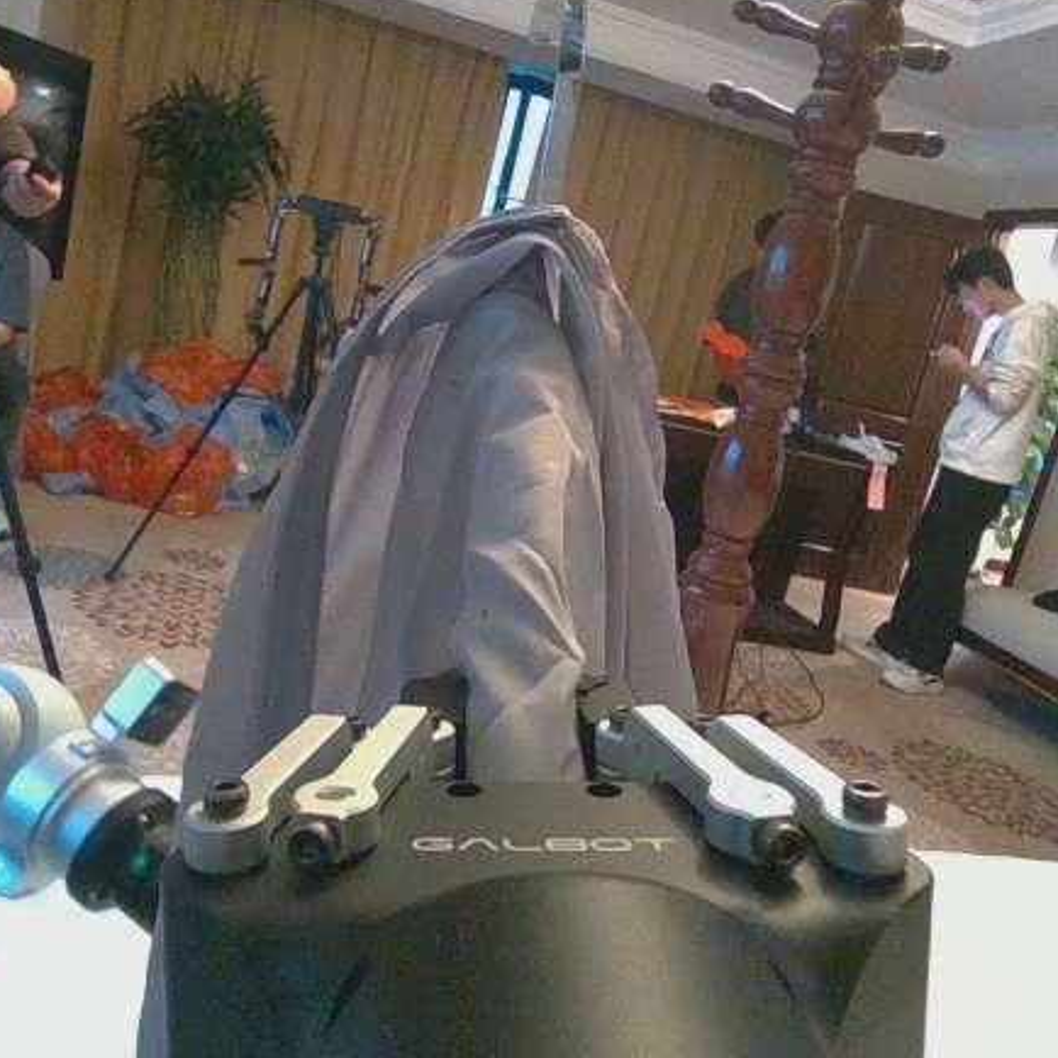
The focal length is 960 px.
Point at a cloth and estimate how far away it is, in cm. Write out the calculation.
Position in the image: (988, 435)
Edges: (975, 475), (1022, 306)
Size in the image = √((1022 − 975)² + (475 − 306)²) = 175 px
Physical size ≈ 63.4 cm
Depth = focal length × physical size / size in the image = 960 × 63.4 / 175 = 347.8 cm
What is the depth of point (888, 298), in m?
4.929
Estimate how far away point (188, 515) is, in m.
3.648
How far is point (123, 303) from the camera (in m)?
4.824
